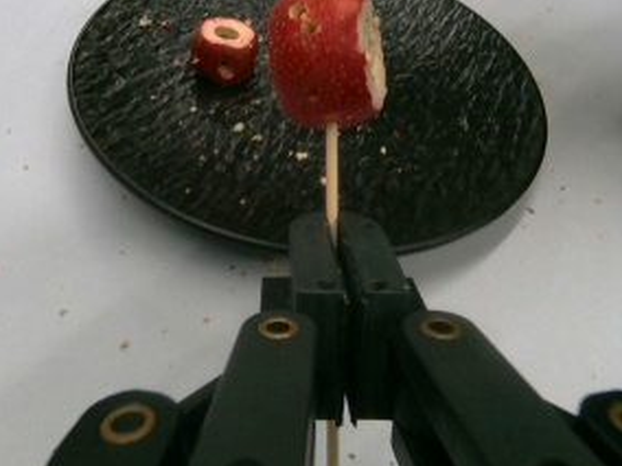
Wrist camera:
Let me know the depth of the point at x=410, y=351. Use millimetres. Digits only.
69
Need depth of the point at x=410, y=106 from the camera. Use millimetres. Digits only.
224
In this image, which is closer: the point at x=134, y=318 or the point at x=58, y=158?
point at x=134, y=318
